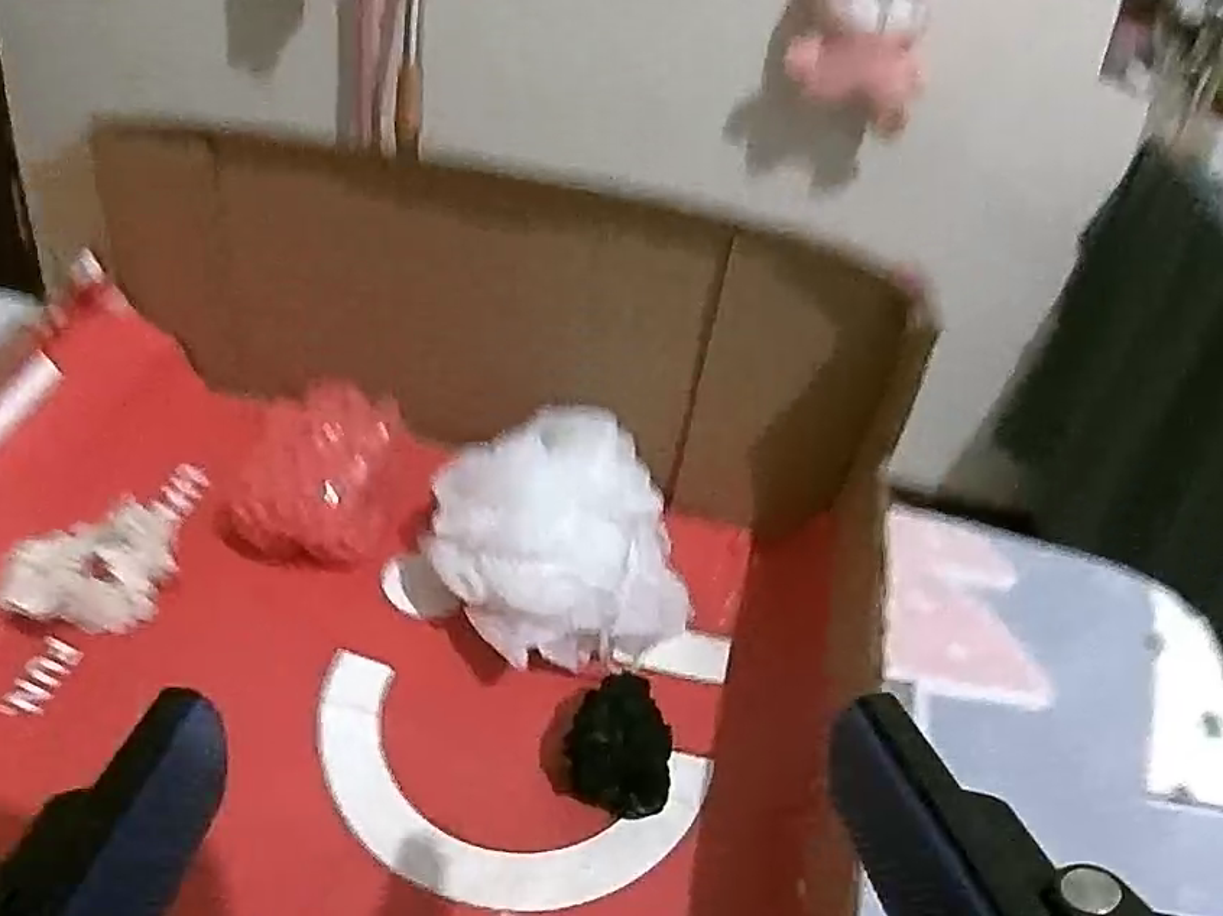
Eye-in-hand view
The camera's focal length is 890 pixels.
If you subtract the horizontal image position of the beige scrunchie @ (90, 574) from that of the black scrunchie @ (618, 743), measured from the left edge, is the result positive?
yes
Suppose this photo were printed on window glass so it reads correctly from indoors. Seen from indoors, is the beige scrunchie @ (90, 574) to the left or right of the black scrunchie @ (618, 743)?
left
